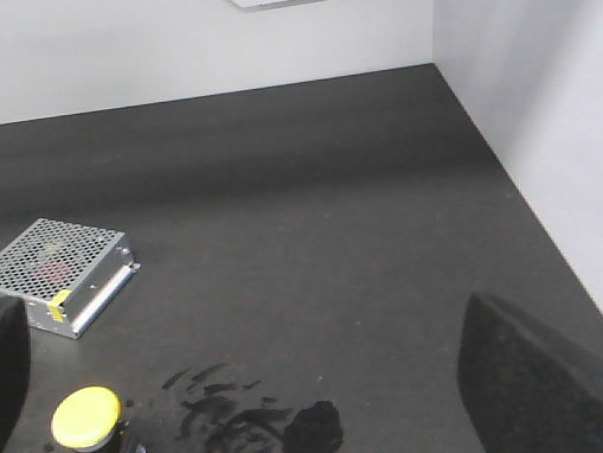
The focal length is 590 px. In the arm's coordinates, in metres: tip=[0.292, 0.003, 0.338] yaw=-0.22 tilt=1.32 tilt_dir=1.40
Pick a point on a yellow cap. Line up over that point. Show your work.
Yellow cap: at (84, 420)
Where the gripper would land: below the picture
Gap right in the picture ~ -0.122 m
Gap up in the picture ~ 0.118 m
Picture right, in the arm's axes = (cos(yaw), sin(yaw)) = (cos(-0.22), sin(-0.22)) = (0.976, -0.218)
Picture up, in the arm's axes = (-sin(yaw), cos(yaw)) = (0.218, 0.976)
Move = gap right * picture right + gap up * picture up = -0.122 * (0.976, -0.218) + 0.118 * (0.218, 0.976) = (-0.093, 0.142) m
Goal = tip + move = (0.292, 0.003) + (-0.093, 0.142) = (0.199, 0.145) m
Distance to move = sqrt((-0.093)**2 + 0.142**2) = 0.170 m
Lined up before the move (within 0.02 m)? 0.170 >= 0.02, so no
